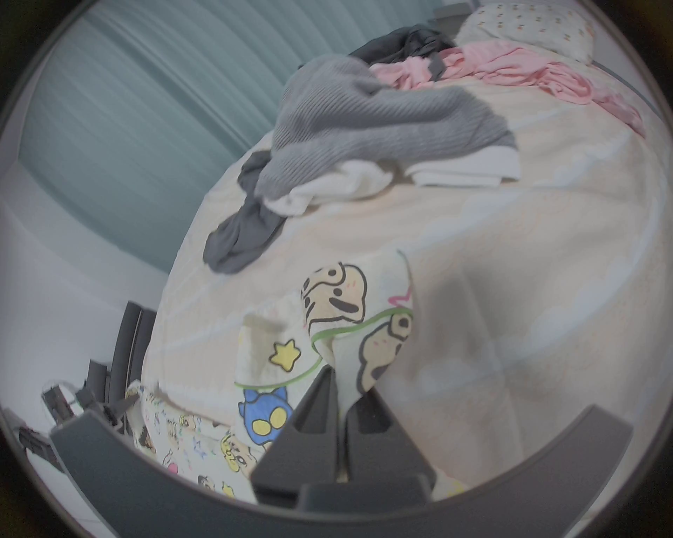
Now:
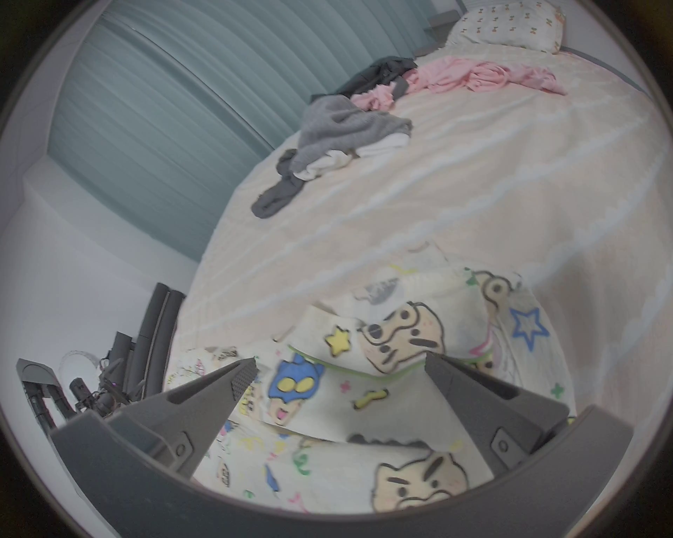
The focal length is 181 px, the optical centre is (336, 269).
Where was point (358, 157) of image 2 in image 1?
[409, 182]
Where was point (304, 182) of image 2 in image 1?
[283, 219]
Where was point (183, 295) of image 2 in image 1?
[157, 313]
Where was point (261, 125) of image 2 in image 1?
[236, 120]
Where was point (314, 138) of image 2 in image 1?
[305, 130]
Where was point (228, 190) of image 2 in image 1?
[199, 195]
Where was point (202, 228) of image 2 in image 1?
[173, 238]
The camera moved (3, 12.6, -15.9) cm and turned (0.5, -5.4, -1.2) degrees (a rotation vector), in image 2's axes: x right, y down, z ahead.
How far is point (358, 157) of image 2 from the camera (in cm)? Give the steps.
In image 1: (409, 182)
Lens distortion: too large to triangulate
Depth by eye ≈ 27.5 cm
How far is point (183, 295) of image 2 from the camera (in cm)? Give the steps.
In image 1: (157, 313)
Lens distortion: too large to triangulate
Depth by eye ≈ 163.2 cm
